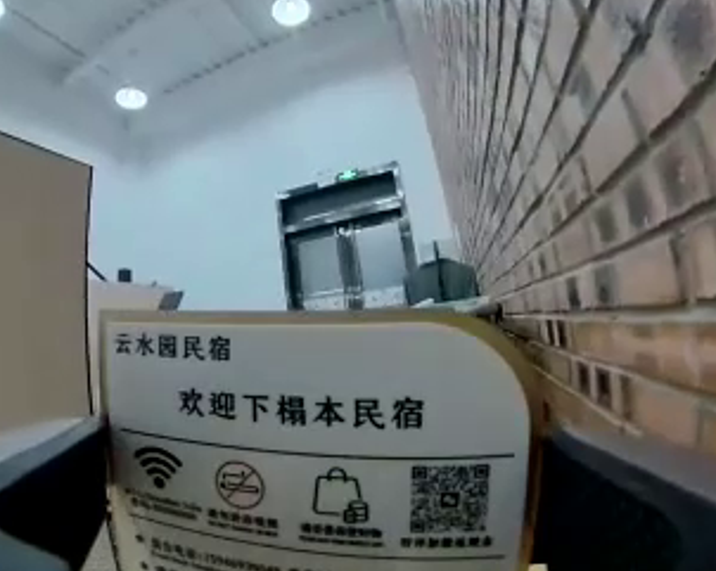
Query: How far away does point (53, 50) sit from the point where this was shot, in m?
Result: about 3.36 metres
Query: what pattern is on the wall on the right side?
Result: Brick pattern
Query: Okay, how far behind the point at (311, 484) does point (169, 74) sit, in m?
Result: about 4.60 metres
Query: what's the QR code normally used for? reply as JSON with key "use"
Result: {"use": "scanning with a phone to open a link or get information"}
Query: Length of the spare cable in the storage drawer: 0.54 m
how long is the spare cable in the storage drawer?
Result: 0.54 m
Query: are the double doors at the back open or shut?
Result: The double doors are shut.
